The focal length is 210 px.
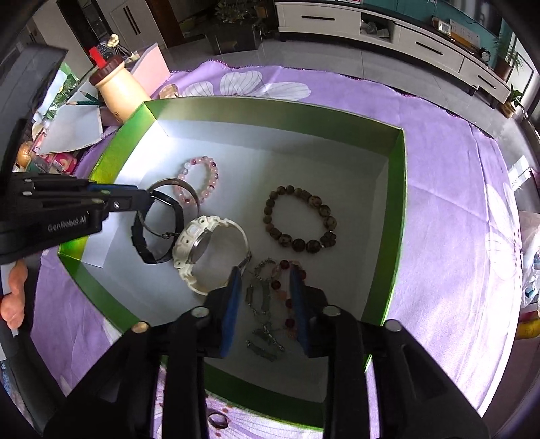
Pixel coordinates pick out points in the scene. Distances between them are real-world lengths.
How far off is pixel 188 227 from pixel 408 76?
1600mm

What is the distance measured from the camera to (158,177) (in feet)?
0.757

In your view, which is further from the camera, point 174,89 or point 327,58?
point 327,58

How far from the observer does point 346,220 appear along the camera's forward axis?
17.8cm

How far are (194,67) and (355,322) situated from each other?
177.3 cm

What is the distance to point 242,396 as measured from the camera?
8.7cm

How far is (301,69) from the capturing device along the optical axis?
28.3cm

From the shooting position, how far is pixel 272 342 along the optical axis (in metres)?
0.147

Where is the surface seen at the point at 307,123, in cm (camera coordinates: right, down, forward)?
(3.5, -8.2, 16.0)

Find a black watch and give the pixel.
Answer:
(159, 233)

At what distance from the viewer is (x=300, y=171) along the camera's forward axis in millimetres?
203

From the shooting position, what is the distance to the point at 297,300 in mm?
93

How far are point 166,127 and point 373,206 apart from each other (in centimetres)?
26.3

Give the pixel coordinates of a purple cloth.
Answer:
(456, 176)

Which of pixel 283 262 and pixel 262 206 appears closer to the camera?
pixel 283 262

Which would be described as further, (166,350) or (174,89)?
(174,89)

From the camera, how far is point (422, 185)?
7.13 inches

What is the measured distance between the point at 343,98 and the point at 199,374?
0.321m

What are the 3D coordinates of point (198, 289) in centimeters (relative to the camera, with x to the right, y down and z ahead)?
(-5.6, 5.7, 15.6)
